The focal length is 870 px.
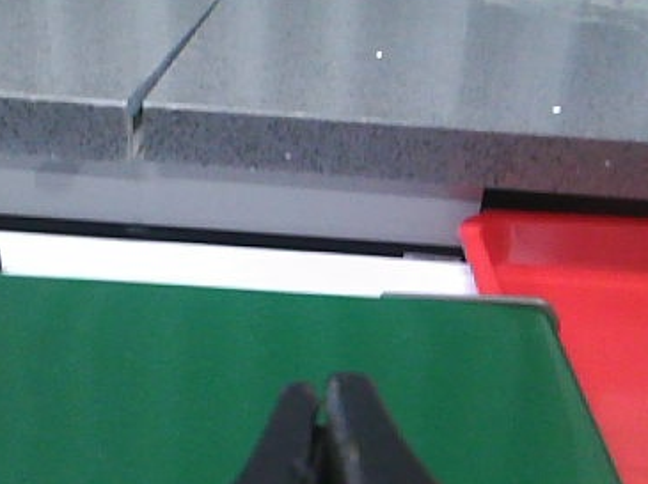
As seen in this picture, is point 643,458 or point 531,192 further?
point 531,192

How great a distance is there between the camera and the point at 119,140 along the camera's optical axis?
1.742 feet

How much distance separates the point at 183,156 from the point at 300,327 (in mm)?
213

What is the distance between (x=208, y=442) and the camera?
0.964 feet

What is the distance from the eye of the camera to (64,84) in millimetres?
548

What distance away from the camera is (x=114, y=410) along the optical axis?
1.002 ft

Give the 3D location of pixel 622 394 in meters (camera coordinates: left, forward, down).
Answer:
(-0.154, 0.459, 0.079)

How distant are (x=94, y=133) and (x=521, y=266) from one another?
0.281 m

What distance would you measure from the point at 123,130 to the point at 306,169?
0.373 feet

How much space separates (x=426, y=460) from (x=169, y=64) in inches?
16.11

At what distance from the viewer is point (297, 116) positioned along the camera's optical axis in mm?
526

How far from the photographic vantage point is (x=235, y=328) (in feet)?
1.168

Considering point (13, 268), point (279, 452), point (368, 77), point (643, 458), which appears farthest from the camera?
point (368, 77)

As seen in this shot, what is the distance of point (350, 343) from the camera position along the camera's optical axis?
1.157ft

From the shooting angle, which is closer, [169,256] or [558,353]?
[558,353]

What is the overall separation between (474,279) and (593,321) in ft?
0.263

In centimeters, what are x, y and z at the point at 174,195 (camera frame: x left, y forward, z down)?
(9.7, 56.5, -3.0)

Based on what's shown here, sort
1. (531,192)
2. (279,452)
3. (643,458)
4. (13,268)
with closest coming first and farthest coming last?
(279,452) → (643,458) → (13,268) → (531,192)

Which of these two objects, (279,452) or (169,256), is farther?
(169,256)

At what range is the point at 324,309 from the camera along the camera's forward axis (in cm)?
37.4

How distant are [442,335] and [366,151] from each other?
0.196 meters

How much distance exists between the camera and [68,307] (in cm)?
36.2

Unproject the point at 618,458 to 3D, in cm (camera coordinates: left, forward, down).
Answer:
(-13.6, 41.2, 10.0)
